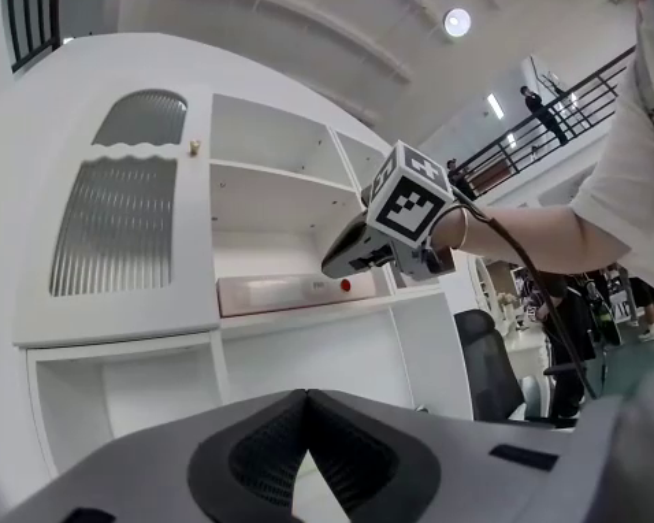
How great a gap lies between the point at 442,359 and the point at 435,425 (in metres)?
0.711

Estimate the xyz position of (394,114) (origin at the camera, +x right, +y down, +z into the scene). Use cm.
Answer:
(156.8, -339.2, 424.4)

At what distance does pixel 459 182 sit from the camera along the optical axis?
383.0 cm

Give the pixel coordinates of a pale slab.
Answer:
[283,295]

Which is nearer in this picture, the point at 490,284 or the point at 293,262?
the point at 293,262

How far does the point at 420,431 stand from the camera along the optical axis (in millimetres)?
57

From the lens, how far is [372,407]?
0.078 meters

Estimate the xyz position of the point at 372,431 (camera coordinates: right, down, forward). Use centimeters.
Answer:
(1.8, 6.1, 6.0)

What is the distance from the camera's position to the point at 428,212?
7.41 inches

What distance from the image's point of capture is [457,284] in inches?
53.14

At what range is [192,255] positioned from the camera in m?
0.249

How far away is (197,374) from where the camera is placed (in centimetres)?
35.3

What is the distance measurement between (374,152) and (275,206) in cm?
52.4

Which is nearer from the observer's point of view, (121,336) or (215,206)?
(121,336)

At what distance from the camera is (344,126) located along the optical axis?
1.346 metres

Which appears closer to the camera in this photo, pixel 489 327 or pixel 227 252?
pixel 227 252

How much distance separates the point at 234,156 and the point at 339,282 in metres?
0.583

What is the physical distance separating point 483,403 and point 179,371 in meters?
1.256
